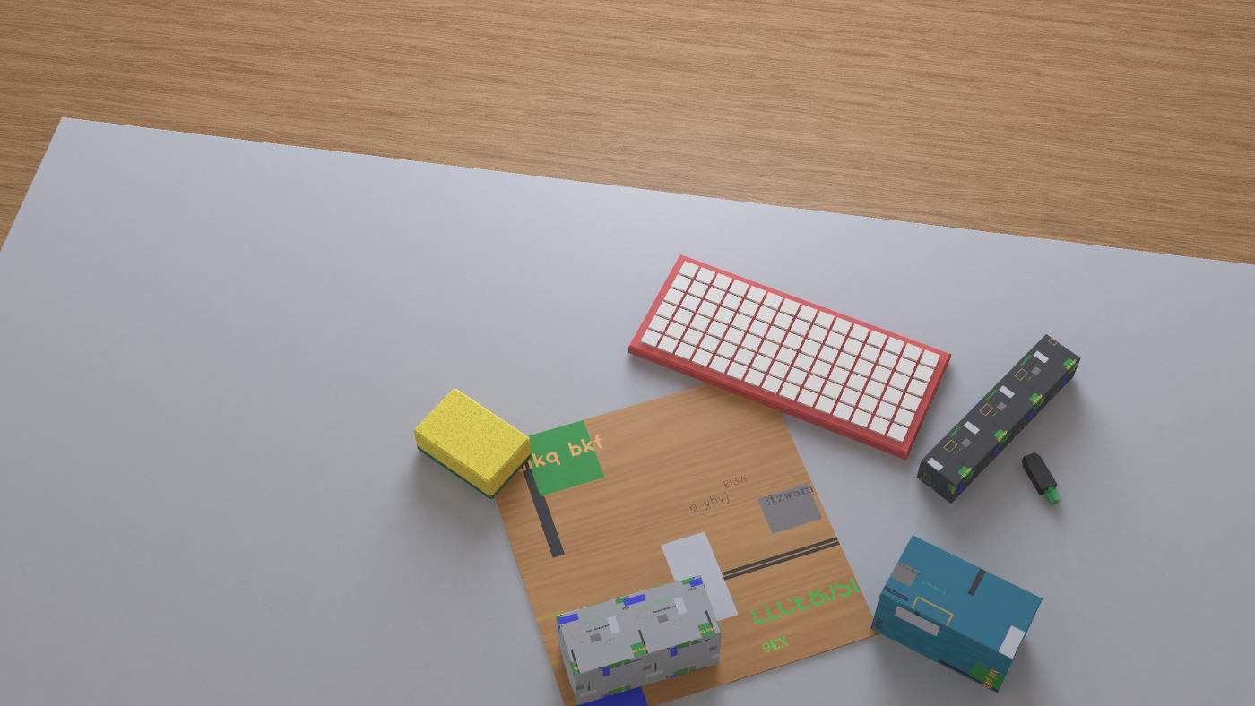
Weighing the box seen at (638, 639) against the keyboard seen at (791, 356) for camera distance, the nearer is the box.
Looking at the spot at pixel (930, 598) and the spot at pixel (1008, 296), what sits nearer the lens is the spot at pixel (930, 598).
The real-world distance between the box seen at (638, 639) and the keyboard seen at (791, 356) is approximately 0.37m.
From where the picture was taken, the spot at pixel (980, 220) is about 2.90m away.
